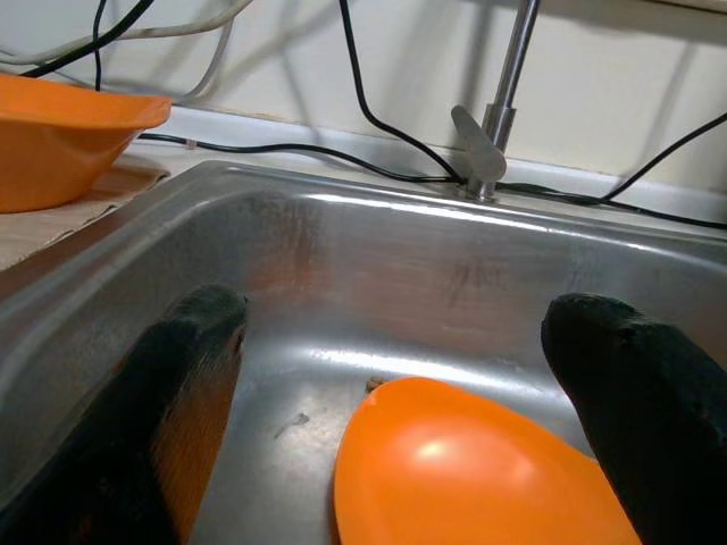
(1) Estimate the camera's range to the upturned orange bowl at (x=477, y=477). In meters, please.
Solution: about 0.354 meters
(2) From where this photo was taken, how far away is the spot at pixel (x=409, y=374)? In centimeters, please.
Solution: about 44.6 centimeters
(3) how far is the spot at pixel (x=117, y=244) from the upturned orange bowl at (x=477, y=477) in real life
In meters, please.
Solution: about 0.306 meters
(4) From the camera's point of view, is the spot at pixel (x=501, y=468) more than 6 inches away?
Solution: yes
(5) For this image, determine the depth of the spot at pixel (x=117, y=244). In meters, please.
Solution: about 0.239 meters
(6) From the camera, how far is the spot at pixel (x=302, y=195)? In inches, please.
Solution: about 15.3 inches
